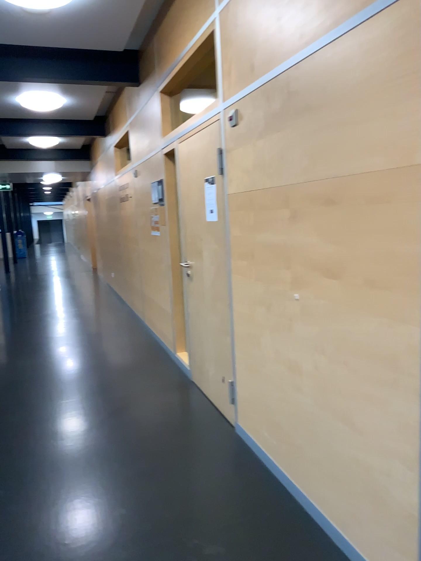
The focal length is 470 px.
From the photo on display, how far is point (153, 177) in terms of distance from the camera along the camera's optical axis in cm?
467

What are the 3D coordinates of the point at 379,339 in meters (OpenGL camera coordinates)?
(0.59, -0.23, -1.62)

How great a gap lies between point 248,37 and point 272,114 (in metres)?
0.51

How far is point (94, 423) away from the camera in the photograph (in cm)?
329

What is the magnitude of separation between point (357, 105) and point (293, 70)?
0.50m

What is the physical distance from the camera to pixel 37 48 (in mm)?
4305

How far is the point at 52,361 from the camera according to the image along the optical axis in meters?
4.64

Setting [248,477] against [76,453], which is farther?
[76,453]

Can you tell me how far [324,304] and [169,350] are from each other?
3.09m

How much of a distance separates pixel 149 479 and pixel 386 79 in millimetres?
2238

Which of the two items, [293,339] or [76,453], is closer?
[293,339]

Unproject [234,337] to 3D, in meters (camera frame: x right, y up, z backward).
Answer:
(0.16, -0.40, -2.95)

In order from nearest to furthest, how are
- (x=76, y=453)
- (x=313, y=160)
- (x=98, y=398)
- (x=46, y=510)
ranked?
(x=313, y=160) → (x=46, y=510) → (x=76, y=453) → (x=98, y=398)

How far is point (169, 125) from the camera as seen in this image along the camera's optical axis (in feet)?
14.2

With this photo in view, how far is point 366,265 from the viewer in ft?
5.43

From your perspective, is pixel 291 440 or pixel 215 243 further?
pixel 215 243

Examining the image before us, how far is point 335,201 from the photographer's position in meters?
1.79

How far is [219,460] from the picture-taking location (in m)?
2.72

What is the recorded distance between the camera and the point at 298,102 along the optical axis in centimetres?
198

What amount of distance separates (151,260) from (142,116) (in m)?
1.48

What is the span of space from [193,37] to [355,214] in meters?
2.10

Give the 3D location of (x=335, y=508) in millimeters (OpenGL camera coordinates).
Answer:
(541, -1006, -2002)

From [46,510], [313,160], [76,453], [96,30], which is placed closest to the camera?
[313,160]
